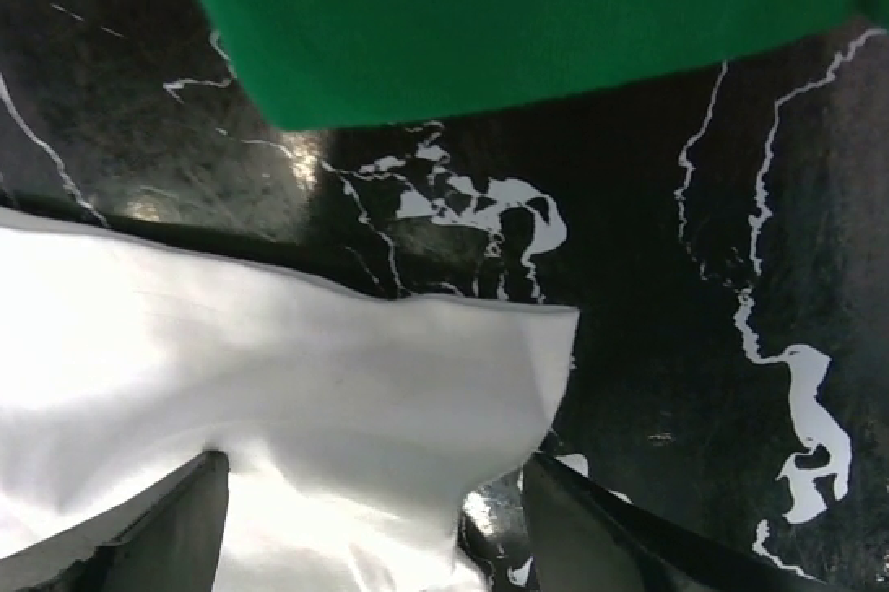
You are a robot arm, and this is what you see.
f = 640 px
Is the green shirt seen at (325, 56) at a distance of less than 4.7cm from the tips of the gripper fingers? no
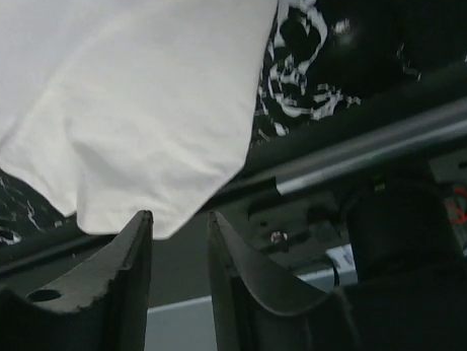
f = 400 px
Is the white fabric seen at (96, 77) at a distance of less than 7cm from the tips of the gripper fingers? no
